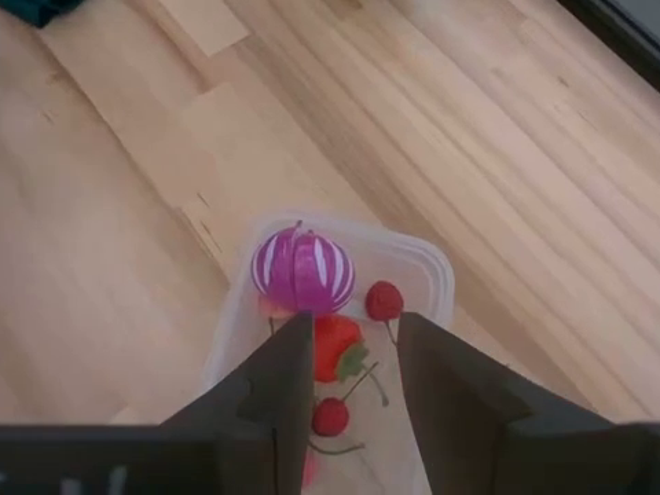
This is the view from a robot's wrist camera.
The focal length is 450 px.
Tell me if the strawberry at column 337, row 343 is beyond 10 cm from the camera. Answer in JSON.
Answer:
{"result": true}
Estimate the distance between the camera and the purple striped ball at column 301, row 270. Report lengths in centimeters. Answer in JSON.
Answer:
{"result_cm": 22.3}
Next: the spot at pixel column 334, row 322 or the spot at pixel column 447, row 433, which is closer to the camera? Answer in JSON.
Answer:
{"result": "spot at pixel column 447, row 433"}
Estimate the camera's range to the spot at pixel column 436, row 98. Report lengths in centimeters. Answer in JSON.
Answer:
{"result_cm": 36.5}
Distance of the spot at pixel column 582, row 261 from the lens (centimeters)? Answer in JSON.
Answer:
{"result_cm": 33.5}
